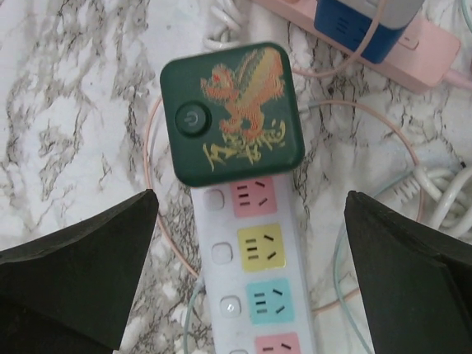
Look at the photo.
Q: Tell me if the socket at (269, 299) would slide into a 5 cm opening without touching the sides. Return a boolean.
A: true
